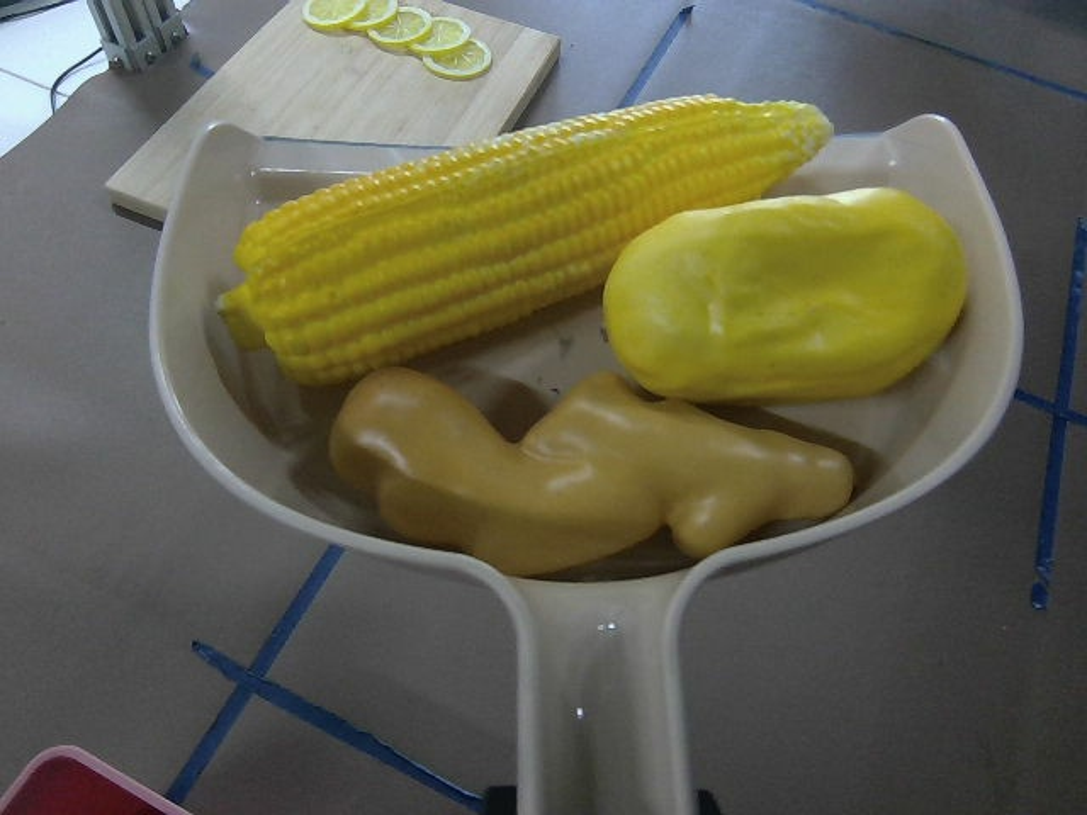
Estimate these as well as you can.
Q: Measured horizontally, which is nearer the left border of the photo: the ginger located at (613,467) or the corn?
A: the corn
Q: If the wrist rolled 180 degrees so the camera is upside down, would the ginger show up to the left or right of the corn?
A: left
